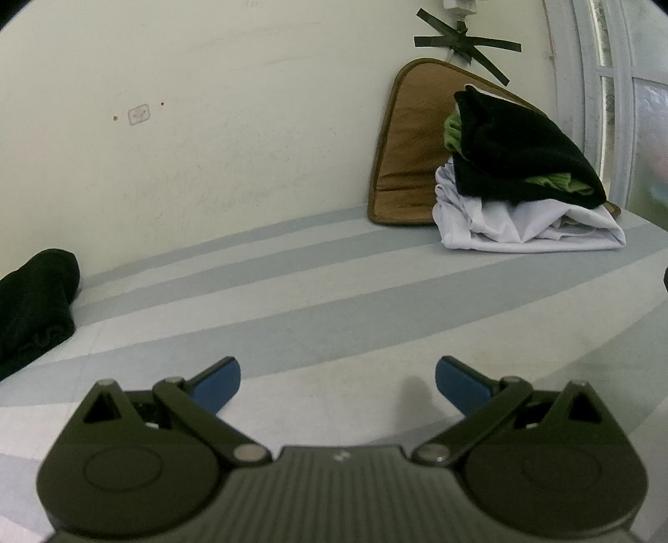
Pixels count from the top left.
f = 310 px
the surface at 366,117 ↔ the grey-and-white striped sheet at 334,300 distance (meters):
0.305
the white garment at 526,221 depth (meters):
0.264
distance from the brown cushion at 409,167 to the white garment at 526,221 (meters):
0.220
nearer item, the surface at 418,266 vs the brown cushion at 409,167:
surface at 418,266
